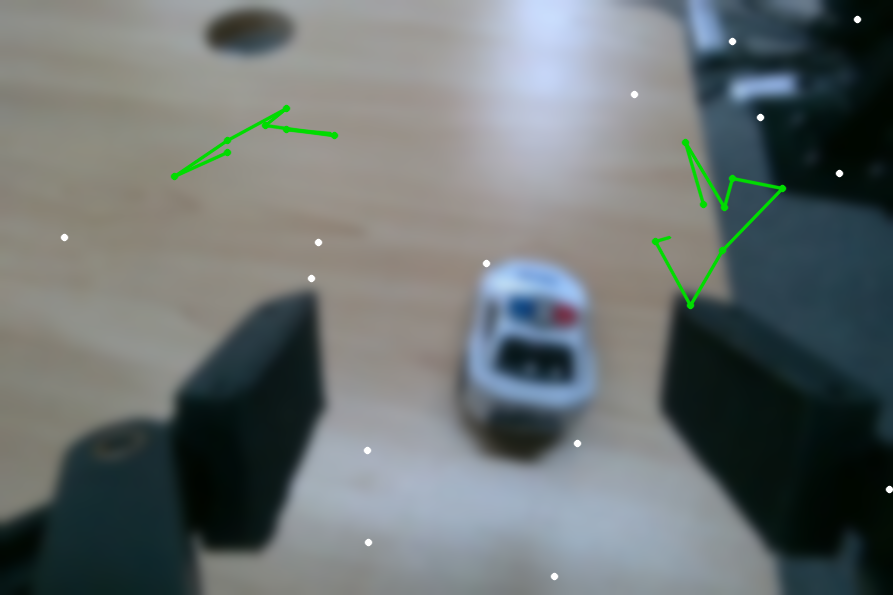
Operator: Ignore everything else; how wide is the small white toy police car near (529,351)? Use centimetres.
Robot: 3.9
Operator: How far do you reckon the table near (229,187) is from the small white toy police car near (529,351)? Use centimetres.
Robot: 15.5
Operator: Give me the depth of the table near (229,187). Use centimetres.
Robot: 23.7
